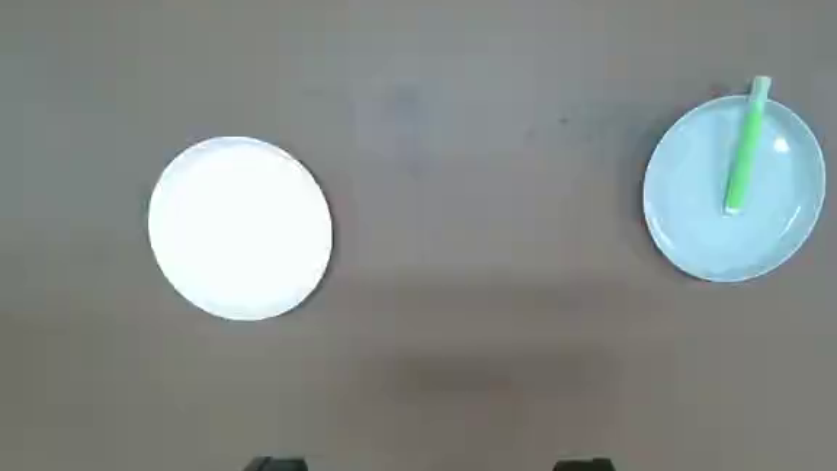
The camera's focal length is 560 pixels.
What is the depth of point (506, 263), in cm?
59.4
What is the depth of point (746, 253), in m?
0.59
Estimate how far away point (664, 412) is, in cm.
62.8
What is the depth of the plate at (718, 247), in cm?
57.9
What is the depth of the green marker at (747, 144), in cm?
53.2
